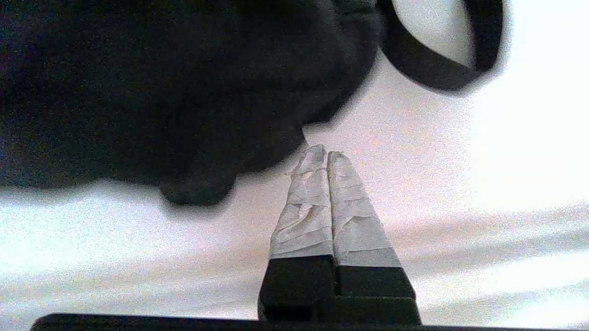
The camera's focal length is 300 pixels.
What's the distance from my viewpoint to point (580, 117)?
around 31.3 centimetres
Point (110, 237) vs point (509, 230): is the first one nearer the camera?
yep
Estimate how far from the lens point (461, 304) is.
around 26.4 centimetres
